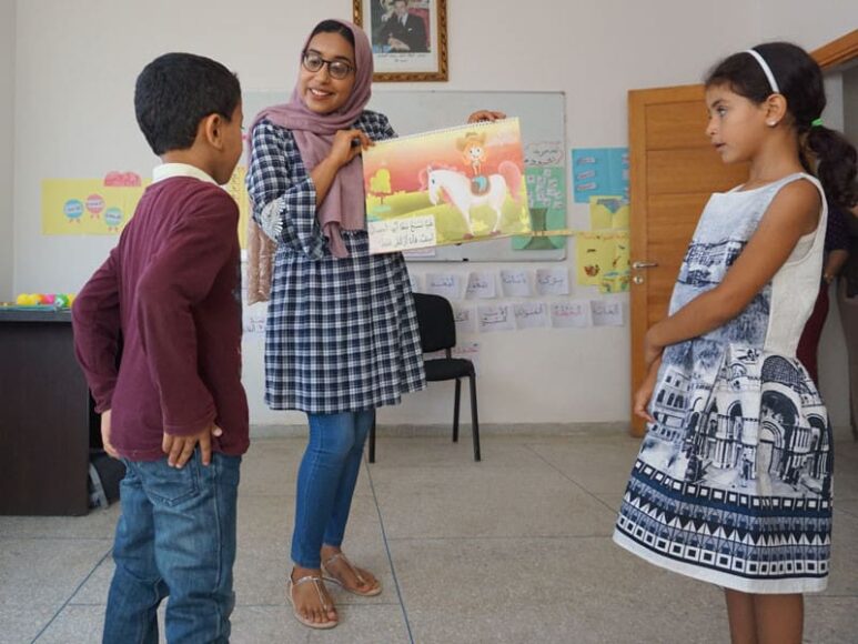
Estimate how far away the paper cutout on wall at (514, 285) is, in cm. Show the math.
Endpoints: (500, 283), (533, 283)
Actual size ≈ 18.8 cm
Size in pixels = 533 − 500 = 33 px
Focal length ≈ 680 px
Depth = focal length × actual size ÷ size in pixels = 680 × 18.8 ÷ 33 = 387.4 cm
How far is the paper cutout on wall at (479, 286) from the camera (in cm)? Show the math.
Endpoints: (465, 291), (498, 291)
Actual size ≈ 18.7 cm
Size in pixels = 498 − 465 = 33 px
Depth = focal length × actual size ÷ size in pixels = 680 × 18.7 ÷ 33 = 385.3 cm
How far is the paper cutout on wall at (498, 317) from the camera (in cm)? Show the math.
Endpoints: (477, 317), (514, 317)
Actual size ≈ 21.4 cm
Size in pixels = 514 − 477 = 37 px
Depth = focal length × actual size ÷ size in pixels = 680 × 21.4 ÷ 37 = 393.3 cm
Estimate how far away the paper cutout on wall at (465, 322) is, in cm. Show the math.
Endpoints: (465, 305), (465, 335)
Actual size ≈ 17.0 cm
Size in pixels = 335 − 305 = 30 px
Depth = focal length × actual size ÷ size in pixels = 680 × 17.0 ÷ 30 = 385.3 cm
